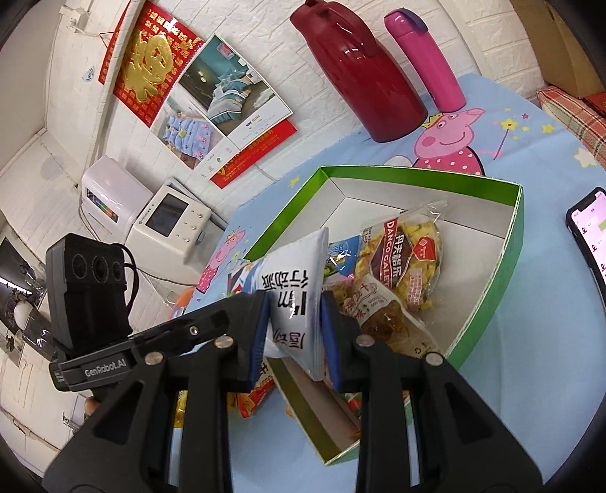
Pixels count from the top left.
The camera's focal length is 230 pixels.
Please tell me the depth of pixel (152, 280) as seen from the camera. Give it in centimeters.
105.8

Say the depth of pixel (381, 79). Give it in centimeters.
32.2

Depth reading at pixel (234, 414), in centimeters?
24.6

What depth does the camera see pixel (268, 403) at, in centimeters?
22.7

